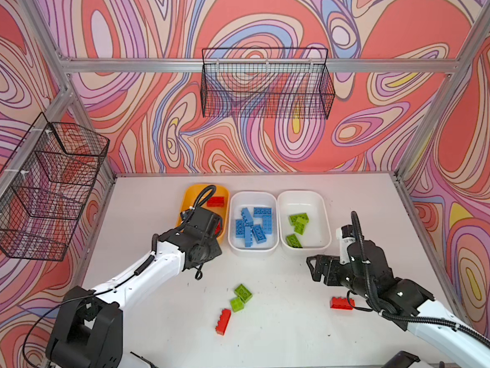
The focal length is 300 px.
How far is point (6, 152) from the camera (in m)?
0.712
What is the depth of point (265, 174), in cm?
129.3
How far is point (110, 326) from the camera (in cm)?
42.0
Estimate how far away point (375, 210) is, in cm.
114.0
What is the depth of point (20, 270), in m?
0.771
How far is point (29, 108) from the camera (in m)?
0.807
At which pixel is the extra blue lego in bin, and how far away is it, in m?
(268, 220), 1.078 m
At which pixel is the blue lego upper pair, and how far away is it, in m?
(247, 216), 1.078 m
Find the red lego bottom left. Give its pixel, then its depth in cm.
(223, 320), 83.8 cm
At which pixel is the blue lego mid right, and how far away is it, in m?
(257, 212), 1.088 m
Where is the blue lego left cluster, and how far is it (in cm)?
(240, 225), 105.0 cm
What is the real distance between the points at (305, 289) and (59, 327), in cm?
66.8
